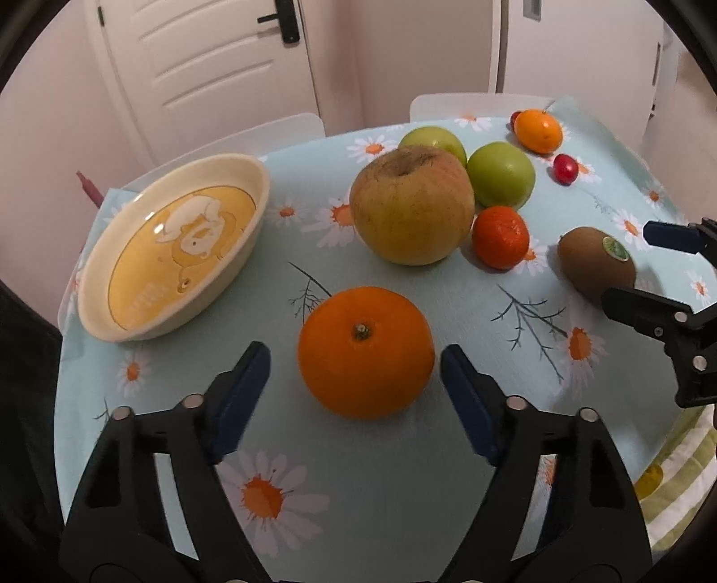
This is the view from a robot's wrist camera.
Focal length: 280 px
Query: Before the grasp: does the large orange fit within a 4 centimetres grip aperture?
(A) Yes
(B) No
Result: B
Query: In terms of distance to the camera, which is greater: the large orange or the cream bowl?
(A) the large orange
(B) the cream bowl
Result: B
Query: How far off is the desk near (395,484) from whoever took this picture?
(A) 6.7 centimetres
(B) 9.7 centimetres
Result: B
